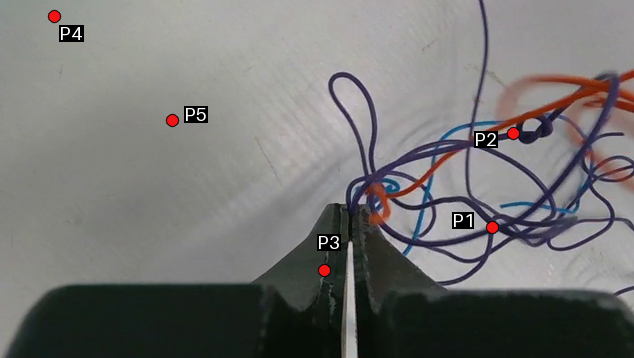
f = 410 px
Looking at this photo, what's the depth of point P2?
About 20.4cm
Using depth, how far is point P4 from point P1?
About 21.3cm
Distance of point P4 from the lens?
About 16.3cm
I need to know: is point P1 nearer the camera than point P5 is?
Nope
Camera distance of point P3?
About 8.6cm
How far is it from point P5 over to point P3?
About 11.4cm
